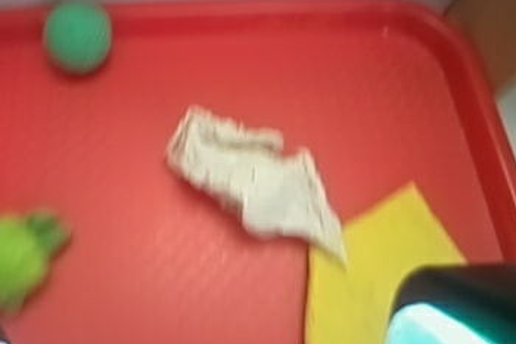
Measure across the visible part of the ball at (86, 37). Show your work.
Actual span: about 4.5 cm
Opposite edges: (44, 37), (111, 37)
Span in pixels = 111 - 44 = 67 px
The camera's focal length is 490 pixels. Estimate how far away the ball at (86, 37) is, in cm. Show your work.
Depth = focal length * actual span / span in pixels = 490 * 4.5 / 67 = 32.9 cm
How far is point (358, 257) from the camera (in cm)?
29.2
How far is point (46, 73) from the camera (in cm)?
34.4
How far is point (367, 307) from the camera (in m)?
0.279
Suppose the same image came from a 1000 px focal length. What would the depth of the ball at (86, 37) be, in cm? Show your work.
Depth = focal length * actual span / span in pixels = 1000 * 4.5 / 67 = 67.2 cm
